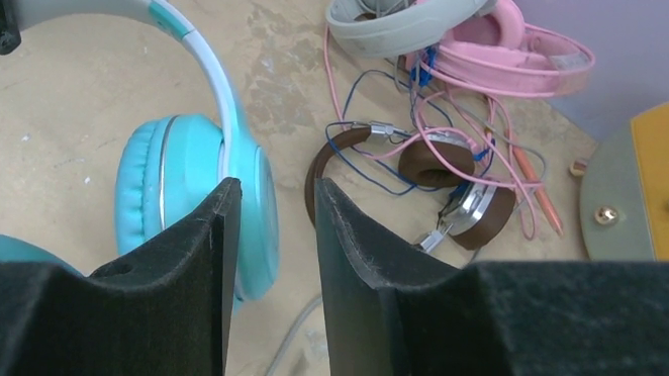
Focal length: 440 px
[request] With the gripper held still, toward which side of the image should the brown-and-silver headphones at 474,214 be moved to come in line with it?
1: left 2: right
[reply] 1
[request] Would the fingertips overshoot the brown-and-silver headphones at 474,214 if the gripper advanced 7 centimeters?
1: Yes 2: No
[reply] 2
